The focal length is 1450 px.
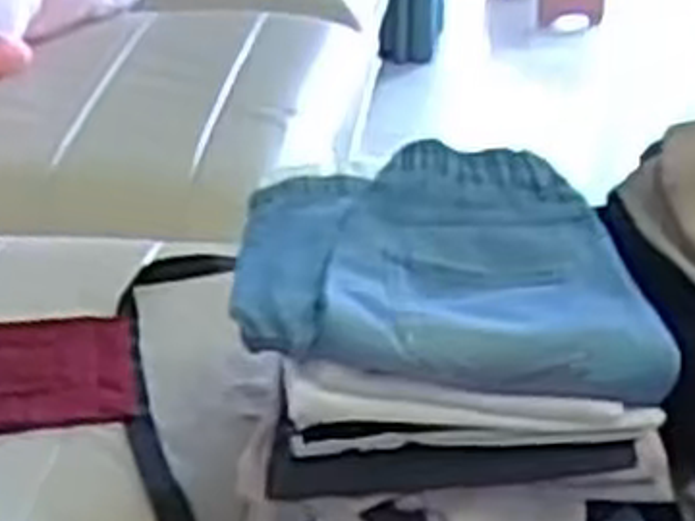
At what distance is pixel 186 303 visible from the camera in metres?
1.36

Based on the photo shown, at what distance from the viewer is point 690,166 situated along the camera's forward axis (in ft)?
3.57

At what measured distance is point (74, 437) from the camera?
114.1 cm

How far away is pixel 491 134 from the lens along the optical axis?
290.1 cm

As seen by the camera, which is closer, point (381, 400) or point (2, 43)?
point (381, 400)

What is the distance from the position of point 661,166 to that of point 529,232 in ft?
0.43

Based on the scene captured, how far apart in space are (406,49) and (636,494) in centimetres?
177.6

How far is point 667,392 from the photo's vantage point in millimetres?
943

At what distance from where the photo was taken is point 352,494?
97.2cm

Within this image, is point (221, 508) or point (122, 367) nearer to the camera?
point (221, 508)

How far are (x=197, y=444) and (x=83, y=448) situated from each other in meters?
0.09

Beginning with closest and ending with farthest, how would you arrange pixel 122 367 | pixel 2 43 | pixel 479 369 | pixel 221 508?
pixel 479 369
pixel 221 508
pixel 122 367
pixel 2 43

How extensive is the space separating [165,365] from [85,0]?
2.907 feet

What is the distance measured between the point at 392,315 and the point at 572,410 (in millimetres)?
129

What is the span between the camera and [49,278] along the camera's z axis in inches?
55.28

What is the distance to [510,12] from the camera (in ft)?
9.54

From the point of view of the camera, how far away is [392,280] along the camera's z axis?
979 mm

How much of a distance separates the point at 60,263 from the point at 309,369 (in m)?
0.56

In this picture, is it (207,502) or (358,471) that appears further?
(207,502)

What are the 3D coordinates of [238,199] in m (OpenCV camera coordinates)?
(-0.126, -0.070, 1.670)

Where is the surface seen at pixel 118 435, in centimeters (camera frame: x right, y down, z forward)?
(-18.1, 13.9, 113.6)

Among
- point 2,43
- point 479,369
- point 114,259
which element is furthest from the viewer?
point 2,43

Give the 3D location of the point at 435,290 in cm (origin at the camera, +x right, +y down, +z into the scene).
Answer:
(5.9, 2.0, 98.1)
